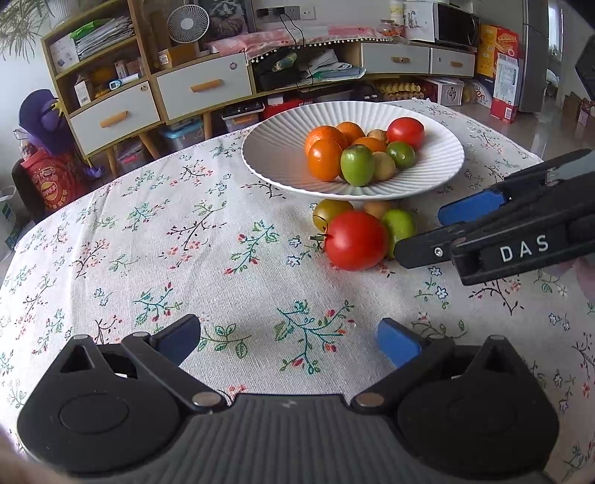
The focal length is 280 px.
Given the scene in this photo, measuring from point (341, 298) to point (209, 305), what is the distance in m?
0.09

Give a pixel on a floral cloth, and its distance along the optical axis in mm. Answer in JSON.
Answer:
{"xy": [149, 261], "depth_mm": 210}

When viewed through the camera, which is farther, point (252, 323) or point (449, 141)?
point (449, 141)

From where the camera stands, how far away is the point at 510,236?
7.6 cm

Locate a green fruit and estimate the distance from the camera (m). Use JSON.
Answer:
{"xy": [400, 227], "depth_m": 0.172}

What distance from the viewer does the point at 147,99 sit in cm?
85.5

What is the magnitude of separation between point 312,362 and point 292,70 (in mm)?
1192

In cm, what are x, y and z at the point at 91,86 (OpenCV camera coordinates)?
(-80.0, -68.0, 75.0)

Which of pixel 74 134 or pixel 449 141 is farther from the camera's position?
pixel 74 134

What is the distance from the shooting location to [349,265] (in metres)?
0.17

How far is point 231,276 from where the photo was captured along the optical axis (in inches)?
7.36

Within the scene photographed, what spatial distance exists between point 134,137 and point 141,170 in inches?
34.77

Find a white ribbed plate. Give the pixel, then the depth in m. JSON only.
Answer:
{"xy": [283, 160], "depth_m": 0.251}

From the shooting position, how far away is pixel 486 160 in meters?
0.26

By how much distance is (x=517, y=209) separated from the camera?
0.08m

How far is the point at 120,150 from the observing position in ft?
3.25

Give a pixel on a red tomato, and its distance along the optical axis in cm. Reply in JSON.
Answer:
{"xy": [355, 240], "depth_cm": 16.5}

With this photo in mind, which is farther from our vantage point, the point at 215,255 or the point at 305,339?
the point at 215,255

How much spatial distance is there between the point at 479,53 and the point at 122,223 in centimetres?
217.6

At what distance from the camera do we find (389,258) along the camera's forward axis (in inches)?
7.28

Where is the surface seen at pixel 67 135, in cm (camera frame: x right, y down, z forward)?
(-95.5, -51.2, 82.1)
